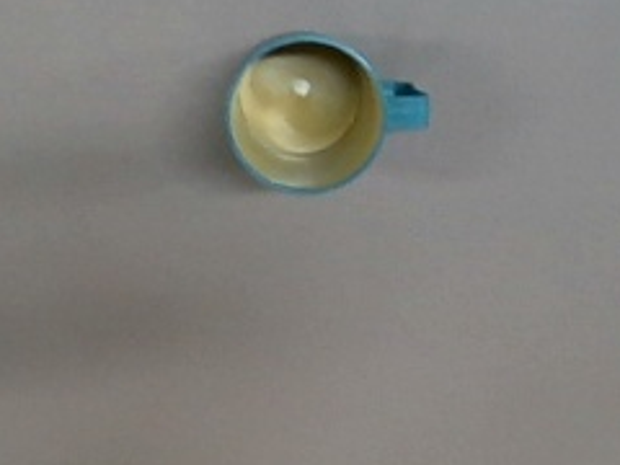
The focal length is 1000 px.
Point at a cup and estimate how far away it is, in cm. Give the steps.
Location: (313, 112)
Opposite edges: (277, 187), (359, 55)
Apparent size = √((359 − 277)² + (187 − 55)²) = 155 px
Physical size ≈ 9.0 cm
Depth = focal length × physical size ÷ apparent size = 1000 × 9.0 ÷ 155 = 58.1 cm
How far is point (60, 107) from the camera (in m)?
0.61
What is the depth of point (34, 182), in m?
0.62
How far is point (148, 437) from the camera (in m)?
0.66
